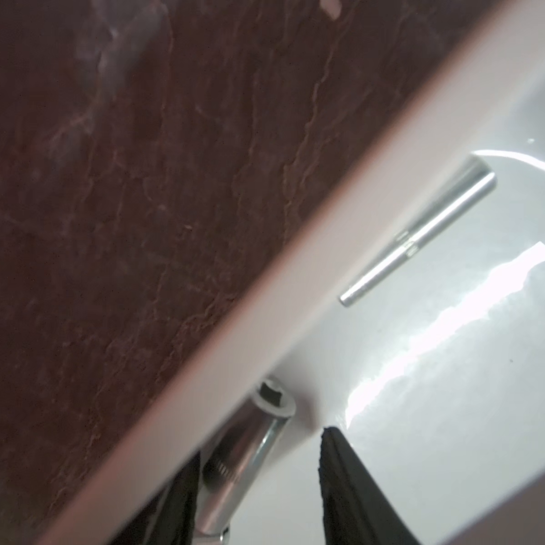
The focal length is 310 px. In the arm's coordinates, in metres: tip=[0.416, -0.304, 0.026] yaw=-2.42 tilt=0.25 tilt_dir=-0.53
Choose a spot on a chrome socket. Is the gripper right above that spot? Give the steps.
Chrome socket: pixel (246, 453)
Where the gripper would land: (259, 443)
Offset right in the picture ≈ -0.003 m
Offset up in the picture ≈ 0.003 m
Picture right, in the arm's axes = (cos(yaw), sin(yaw)) = (cos(-2.42), sin(-2.42)) = (-0.751, -0.661)
Picture up, in the arm's axes = (-sin(yaw), cos(yaw)) = (0.661, -0.751)
Move = offset right × picture right + offset up × picture up = -0.003 × (-0.751, -0.661) + 0.003 × (0.661, -0.751) = (0.004, 0.000) m
New position = tip + move = (0.416, -0.304) + (0.004, 0.000) = (0.420, -0.304) m
Distance to move = √(0.004² + 0.000²) = 0.004 m
Lined up (within 0.02 m)? 0.004 < 0.02, so yes
